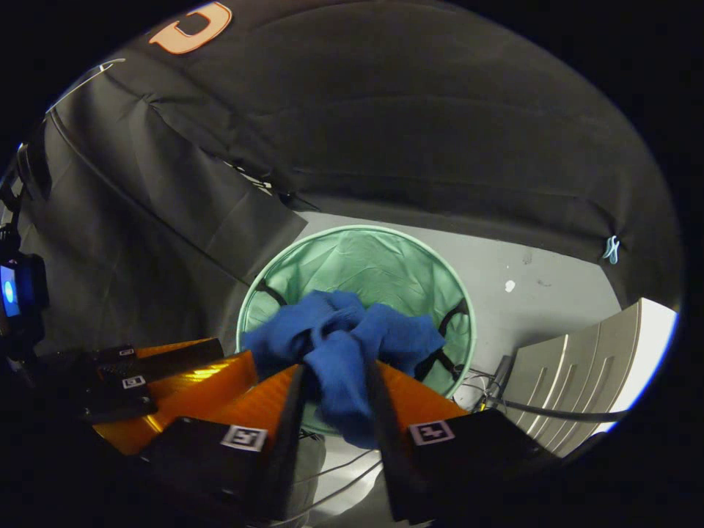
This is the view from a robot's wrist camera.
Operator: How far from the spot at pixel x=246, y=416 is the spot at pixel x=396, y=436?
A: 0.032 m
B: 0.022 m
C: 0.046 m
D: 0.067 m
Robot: D: 0.067 m
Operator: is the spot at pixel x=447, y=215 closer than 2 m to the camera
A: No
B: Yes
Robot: B: Yes
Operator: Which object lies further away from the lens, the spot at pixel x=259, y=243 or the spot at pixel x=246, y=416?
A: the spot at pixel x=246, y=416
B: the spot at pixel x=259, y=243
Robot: B: the spot at pixel x=259, y=243
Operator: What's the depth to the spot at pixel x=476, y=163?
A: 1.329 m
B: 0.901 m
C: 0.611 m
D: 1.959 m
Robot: C: 0.611 m
